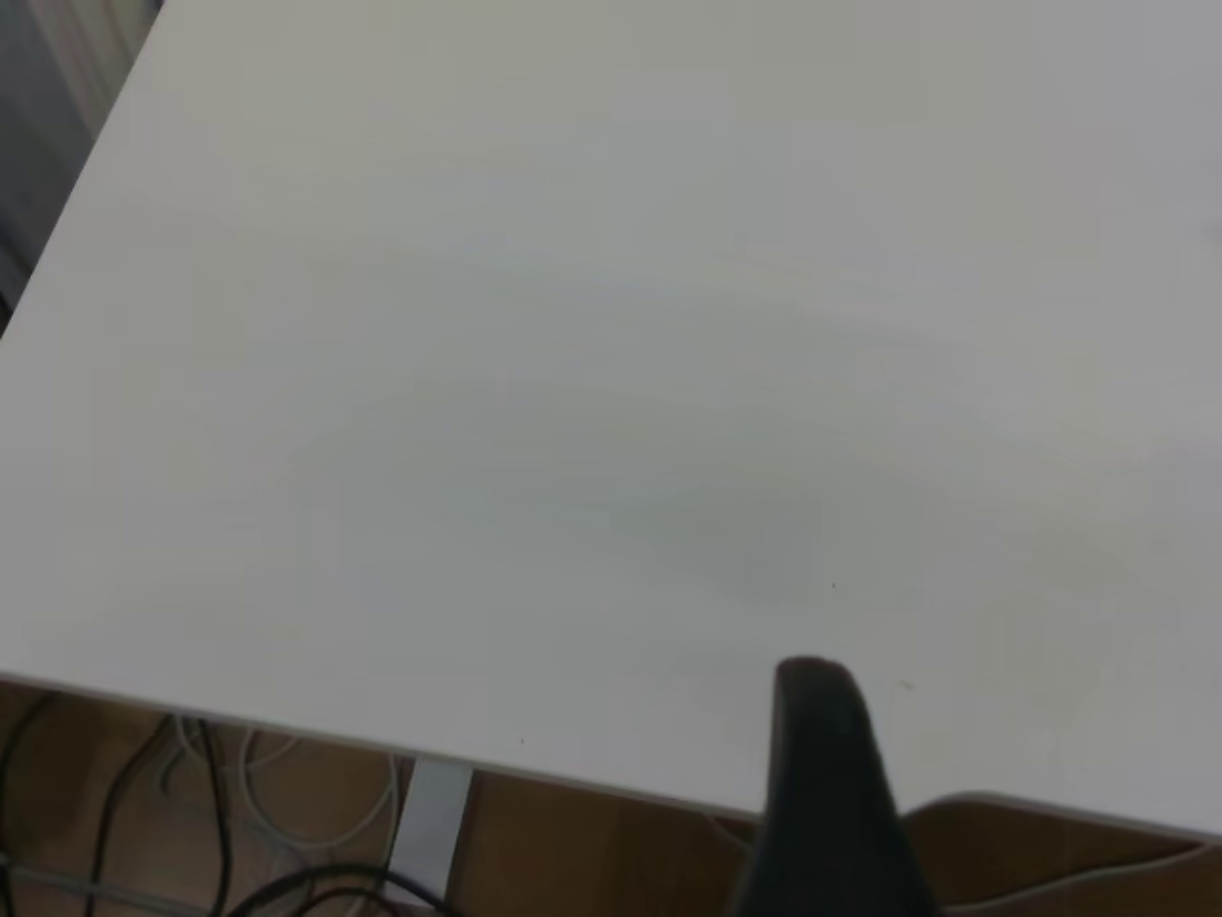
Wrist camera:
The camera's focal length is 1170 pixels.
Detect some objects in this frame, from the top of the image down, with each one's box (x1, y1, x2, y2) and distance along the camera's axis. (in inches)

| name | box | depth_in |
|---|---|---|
| black cable | [84, 716, 172, 917] | 47.4 |
| black cable | [229, 864, 464, 917] | 45.4 |

